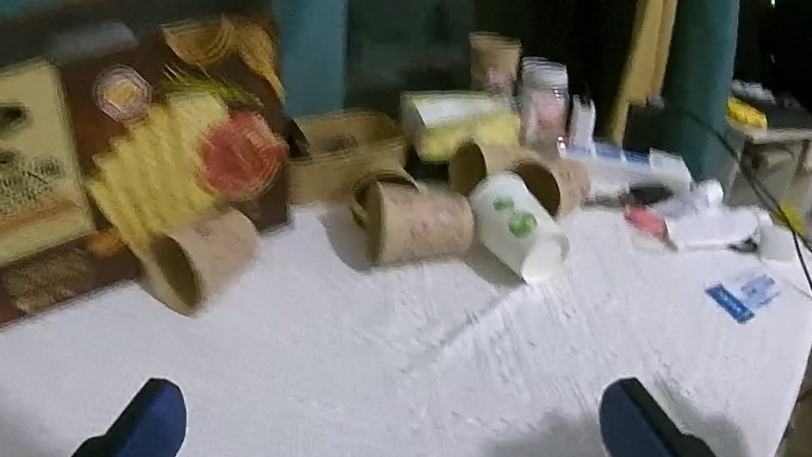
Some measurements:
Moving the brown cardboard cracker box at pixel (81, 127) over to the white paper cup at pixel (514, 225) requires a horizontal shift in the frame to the right.
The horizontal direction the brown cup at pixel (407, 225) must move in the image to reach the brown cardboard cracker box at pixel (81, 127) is left.
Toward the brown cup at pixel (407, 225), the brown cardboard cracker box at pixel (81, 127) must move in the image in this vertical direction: down.
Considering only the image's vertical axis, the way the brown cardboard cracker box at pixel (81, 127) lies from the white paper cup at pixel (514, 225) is up.
